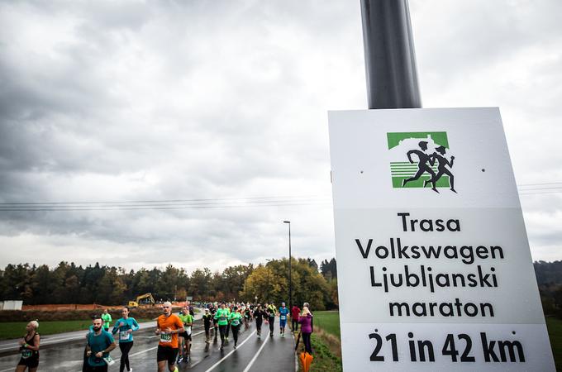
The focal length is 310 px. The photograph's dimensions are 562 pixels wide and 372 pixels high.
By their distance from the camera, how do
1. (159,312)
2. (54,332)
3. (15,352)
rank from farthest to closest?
(159,312) → (54,332) → (15,352)

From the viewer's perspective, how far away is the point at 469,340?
1.38 metres

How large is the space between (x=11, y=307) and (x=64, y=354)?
56428 mm

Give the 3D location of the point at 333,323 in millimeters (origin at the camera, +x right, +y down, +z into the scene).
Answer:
(5420, 14212, 32156)

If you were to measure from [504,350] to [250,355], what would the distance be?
550 inches

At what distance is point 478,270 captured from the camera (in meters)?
1.43

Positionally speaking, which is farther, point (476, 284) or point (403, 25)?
point (403, 25)

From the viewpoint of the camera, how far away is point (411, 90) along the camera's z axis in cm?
169

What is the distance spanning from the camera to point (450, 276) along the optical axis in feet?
4.71

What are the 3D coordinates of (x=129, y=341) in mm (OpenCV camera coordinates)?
(-4886, 4993, 10031)

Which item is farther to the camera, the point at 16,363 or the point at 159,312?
the point at 159,312

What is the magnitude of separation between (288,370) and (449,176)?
1081cm

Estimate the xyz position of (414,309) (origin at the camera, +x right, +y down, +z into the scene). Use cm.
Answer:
(61, 56, 142)

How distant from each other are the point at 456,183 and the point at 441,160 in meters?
0.13

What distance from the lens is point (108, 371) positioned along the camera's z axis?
10.7 m

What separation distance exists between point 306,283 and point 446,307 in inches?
3018

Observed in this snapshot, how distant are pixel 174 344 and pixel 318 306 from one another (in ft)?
231

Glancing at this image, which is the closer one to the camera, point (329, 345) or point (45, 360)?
point (45, 360)

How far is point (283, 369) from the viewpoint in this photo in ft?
35.1

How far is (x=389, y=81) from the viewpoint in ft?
5.55

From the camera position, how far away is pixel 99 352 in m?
7.34

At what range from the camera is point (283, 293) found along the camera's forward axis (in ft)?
219

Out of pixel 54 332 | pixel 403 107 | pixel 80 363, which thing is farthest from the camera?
pixel 54 332
